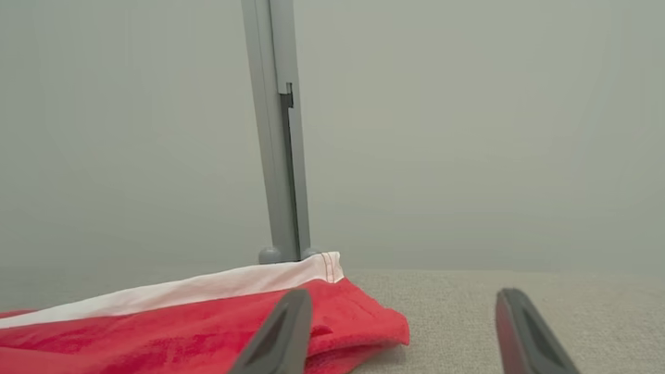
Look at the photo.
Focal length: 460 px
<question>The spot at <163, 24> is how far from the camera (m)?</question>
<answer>0.695 metres.</answer>
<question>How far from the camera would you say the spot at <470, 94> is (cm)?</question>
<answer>66.0 centimetres.</answer>
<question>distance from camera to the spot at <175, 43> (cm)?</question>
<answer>70.1 centimetres.</answer>
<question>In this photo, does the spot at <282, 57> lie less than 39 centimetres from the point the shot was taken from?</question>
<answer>No.</answer>
